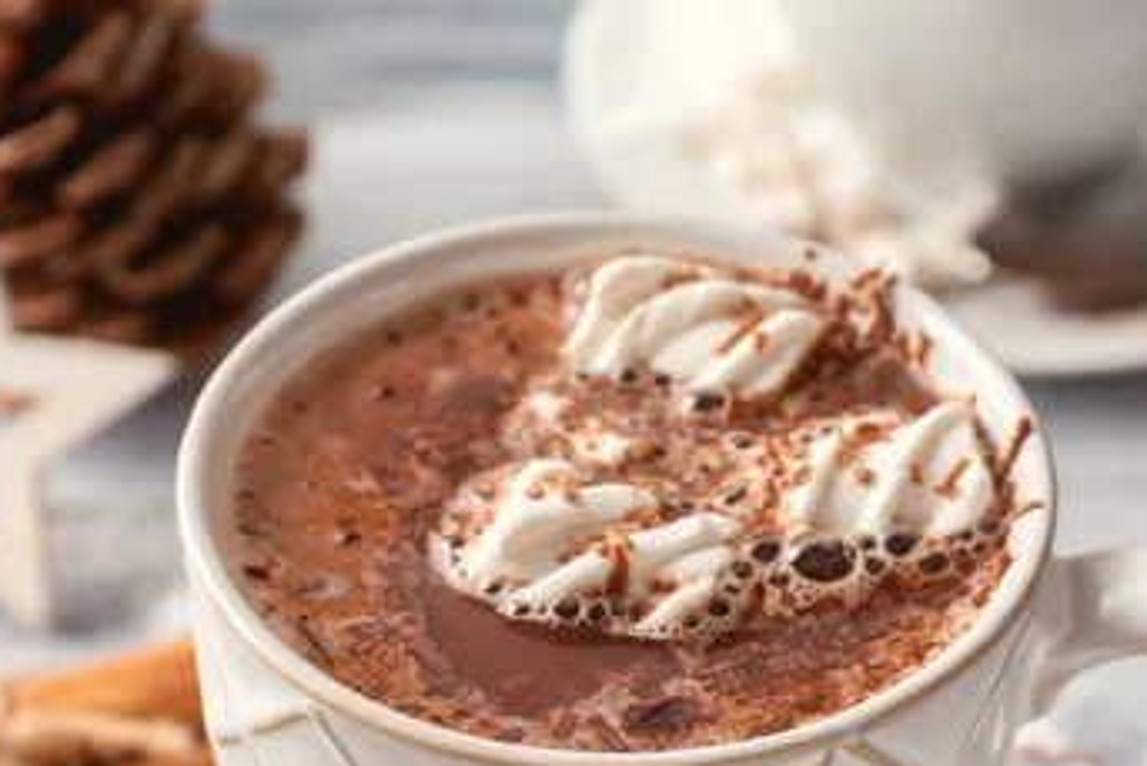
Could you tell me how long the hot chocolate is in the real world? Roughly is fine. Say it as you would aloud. Seventy-eight millimetres.
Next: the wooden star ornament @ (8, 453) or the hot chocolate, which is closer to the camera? The hot chocolate.
